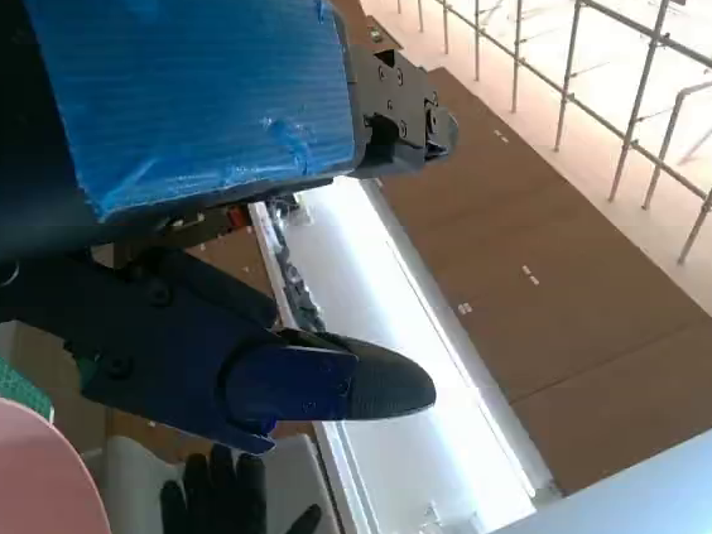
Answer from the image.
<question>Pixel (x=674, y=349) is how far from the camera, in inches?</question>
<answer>80 in</answer>
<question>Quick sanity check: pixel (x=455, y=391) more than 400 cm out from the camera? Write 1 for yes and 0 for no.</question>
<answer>0</answer>
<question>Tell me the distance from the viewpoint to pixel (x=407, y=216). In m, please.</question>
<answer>2.79 m</answer>
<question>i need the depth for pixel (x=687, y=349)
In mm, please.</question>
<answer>2014 mm</answer>
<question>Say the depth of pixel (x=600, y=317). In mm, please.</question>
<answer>2178 mm</answer>
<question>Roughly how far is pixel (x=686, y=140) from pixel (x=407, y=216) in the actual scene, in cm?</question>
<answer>157 cm</answer>
